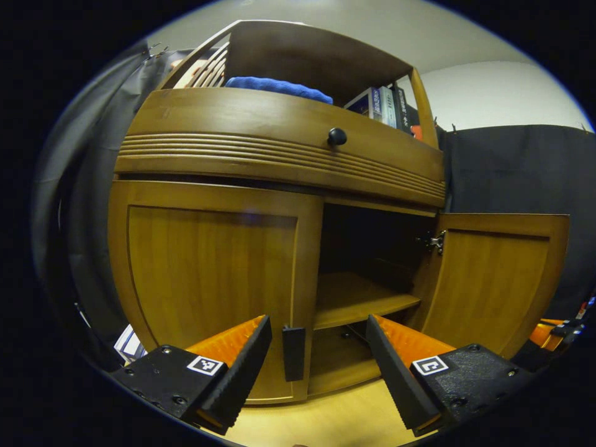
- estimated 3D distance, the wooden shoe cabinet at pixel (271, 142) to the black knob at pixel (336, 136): 3.1 in
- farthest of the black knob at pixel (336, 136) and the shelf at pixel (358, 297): The shelf
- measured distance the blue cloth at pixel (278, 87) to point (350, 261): 22.0 in
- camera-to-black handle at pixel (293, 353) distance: 9.1 in
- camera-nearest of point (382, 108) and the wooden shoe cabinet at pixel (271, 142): The wooden shoe cabinet at pixel (271, 142)
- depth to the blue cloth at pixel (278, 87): 9.3 in
